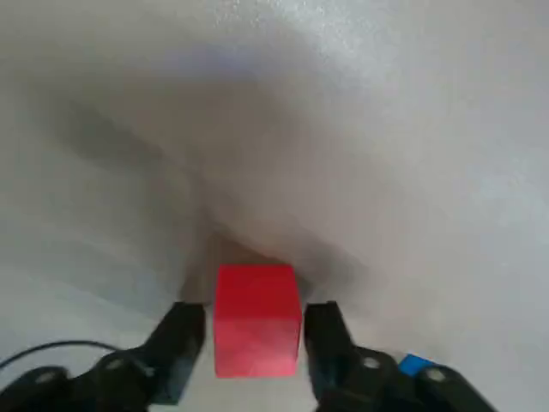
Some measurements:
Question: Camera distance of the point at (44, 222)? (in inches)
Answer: Approximately 5.5 inches

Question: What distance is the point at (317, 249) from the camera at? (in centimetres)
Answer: Approximately 15.8 centimetres

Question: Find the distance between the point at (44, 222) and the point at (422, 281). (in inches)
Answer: Approximately 7.2 inches

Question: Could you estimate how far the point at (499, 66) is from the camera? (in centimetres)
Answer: Approximately 12.9 centimetres

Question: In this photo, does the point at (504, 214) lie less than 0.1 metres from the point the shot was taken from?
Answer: No

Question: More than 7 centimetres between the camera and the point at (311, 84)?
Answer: Yes

